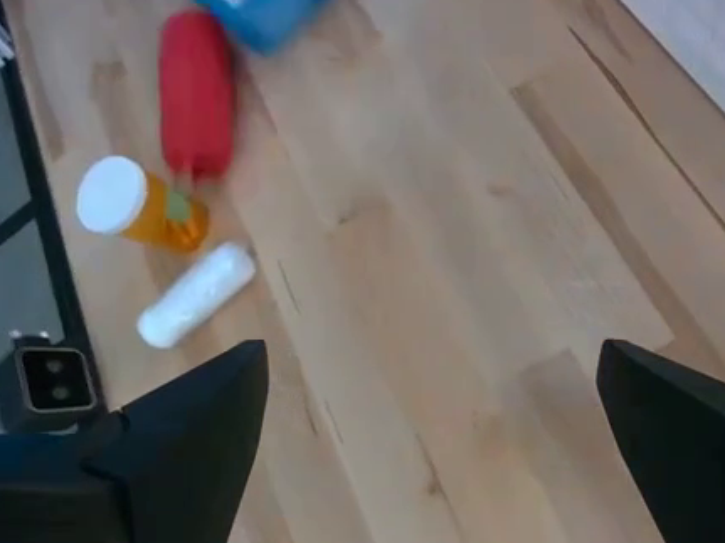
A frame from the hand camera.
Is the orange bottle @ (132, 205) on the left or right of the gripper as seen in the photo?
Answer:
Left.
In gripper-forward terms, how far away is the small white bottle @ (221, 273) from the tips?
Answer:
0.208 m.
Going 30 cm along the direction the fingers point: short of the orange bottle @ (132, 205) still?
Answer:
Nope.
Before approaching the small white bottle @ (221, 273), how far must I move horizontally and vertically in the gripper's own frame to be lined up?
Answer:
Left 0.113 m; down 0.055 m.
